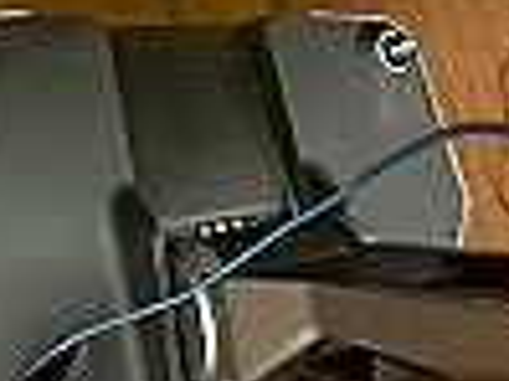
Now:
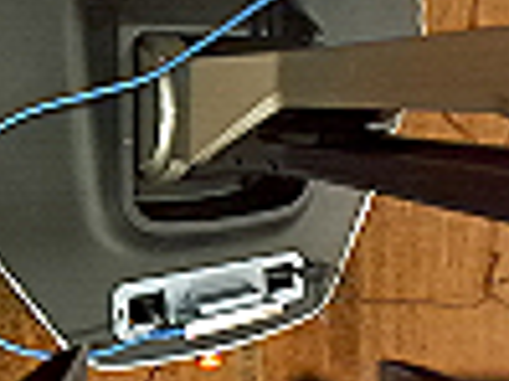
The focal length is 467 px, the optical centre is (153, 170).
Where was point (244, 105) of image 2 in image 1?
[284, 334]
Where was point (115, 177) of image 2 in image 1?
out of view
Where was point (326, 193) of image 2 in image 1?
hidden
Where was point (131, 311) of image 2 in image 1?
out of view
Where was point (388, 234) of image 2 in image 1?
hidden
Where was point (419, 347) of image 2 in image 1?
out of view
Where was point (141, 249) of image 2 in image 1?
out of view
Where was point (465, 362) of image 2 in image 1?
out of view
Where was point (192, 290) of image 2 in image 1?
out of view
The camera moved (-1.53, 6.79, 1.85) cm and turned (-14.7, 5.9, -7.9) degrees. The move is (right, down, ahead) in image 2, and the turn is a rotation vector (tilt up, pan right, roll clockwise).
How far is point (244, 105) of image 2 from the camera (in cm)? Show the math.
Match in image 1: (284, 334)
Lens distortion: small
Corrected for the turn = (284, 334) rotated by (14.7, -5.9, 7.9) degrees = (214, 218)
Shift in y = 218 - 105 = 113 px
Pixels from centre = 218 - 170 = 48 px
Depth = (focal length * move down - pixels from centre * move ahead) / shift = (467 * 6.79 - 48 * 1.85) / 113 = (3170.93 - 88.8) / 113 = 3082.13 / 113 = 27.3 cm
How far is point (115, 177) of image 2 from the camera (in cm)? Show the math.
Match in image 1: out of view, so can't triangulate
Depth: about 38.2 cm
